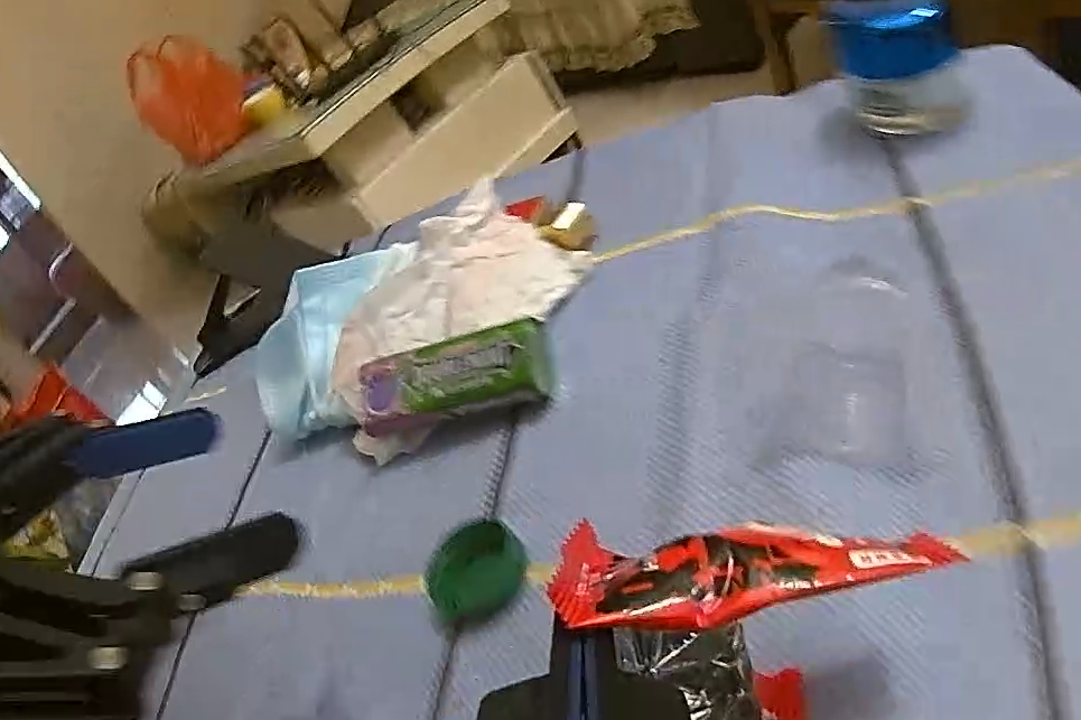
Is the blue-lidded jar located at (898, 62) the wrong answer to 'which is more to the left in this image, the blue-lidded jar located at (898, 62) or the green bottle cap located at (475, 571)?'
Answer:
yes
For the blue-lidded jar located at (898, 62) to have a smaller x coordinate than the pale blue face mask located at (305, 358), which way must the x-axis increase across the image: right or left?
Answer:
left
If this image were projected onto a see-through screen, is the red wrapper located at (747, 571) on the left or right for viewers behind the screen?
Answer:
left
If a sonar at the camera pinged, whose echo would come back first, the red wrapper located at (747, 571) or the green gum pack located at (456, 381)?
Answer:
the red wrapper
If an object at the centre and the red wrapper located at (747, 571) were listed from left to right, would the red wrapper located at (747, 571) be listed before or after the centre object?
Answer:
after
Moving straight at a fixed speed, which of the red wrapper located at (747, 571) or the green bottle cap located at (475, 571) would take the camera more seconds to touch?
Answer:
the green bottle cap
